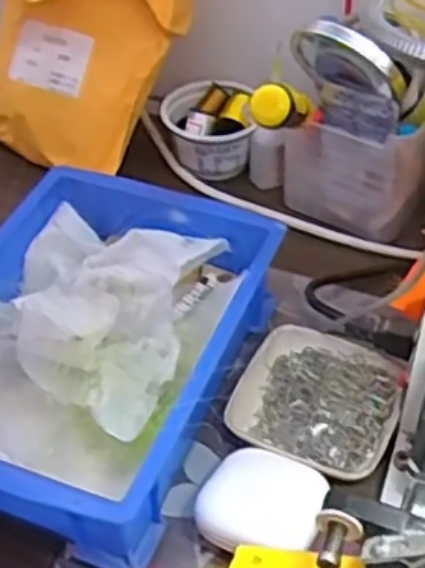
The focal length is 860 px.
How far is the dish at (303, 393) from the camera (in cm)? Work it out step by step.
Opposite edges: (244, 368), (395, 430)
Real size ≈ 10.2 cm
Size in the image = sqrt((395 - 244)^2 + (430 - 368)^2) = 163 px
Depth = focal length * real size / size in the image = 860 * 10.2 / 163 = 53.8 cm
